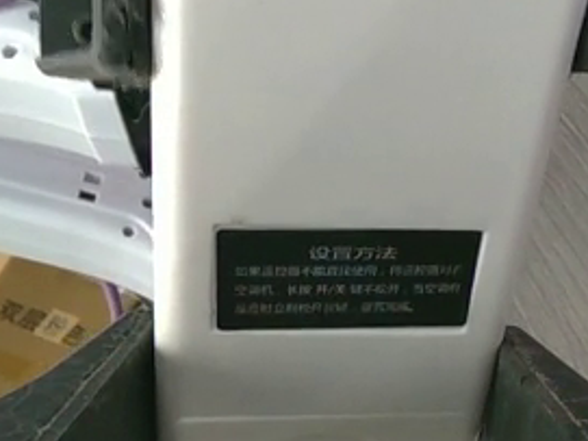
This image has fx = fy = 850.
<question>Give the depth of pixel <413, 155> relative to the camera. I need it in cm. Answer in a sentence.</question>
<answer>From where the picture was taken, pixel <413, 155> is about 11.0cm away.</answer>
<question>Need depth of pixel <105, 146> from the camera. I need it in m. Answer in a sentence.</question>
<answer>The depth of pixel <105, 146> is 0.329m.</answer>
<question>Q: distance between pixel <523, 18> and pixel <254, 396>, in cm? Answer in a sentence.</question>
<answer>Measured in 3D, the distance from pixel <523, 18> to pixel <254, 396> is 6.6cm.</answer>
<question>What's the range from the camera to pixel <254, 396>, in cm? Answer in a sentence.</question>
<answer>Pixel <254, 396> appears at a camera distance of 12.7cm.</answer>
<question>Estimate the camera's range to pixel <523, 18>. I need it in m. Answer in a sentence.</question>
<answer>From the viewpoint of this photo, pixel <523, 18> is 0.103m away.</answer>
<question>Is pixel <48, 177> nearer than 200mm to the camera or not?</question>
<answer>No</answer>
